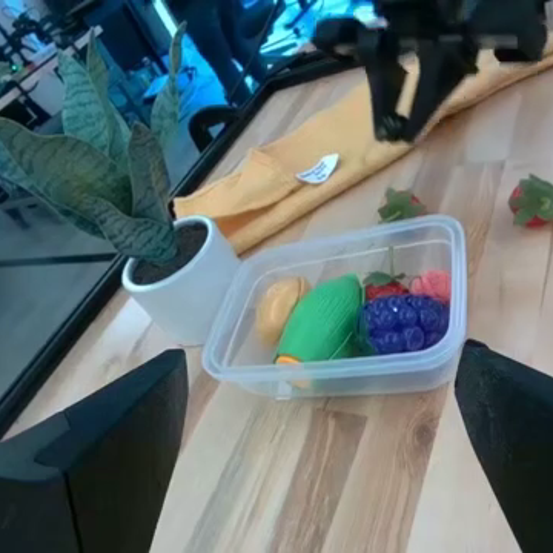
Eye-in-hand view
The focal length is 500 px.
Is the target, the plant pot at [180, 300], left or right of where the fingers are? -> Left.
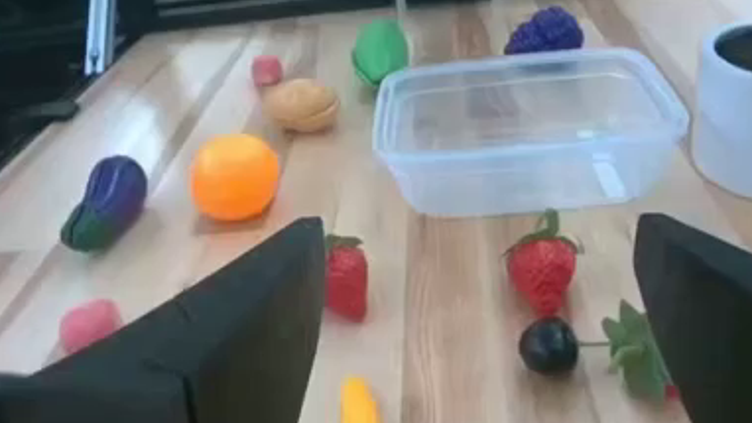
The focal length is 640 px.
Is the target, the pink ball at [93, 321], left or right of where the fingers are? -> Left.
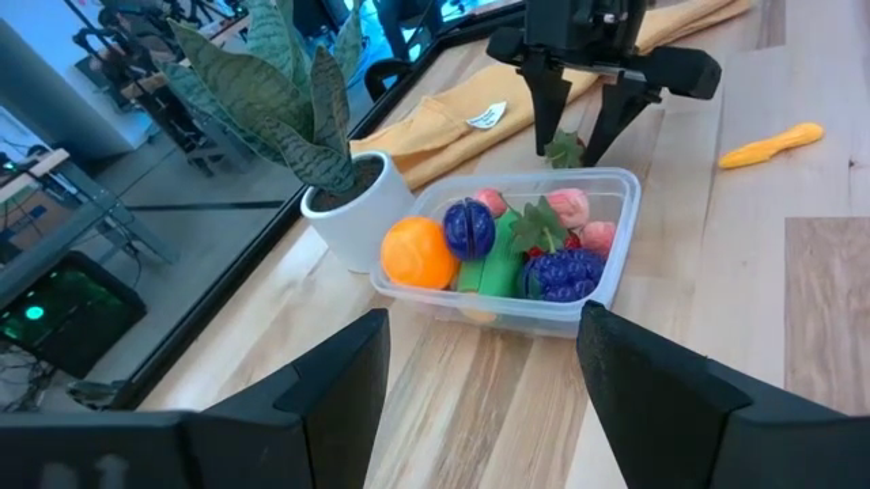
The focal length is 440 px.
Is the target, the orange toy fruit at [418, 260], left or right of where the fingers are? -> Left.
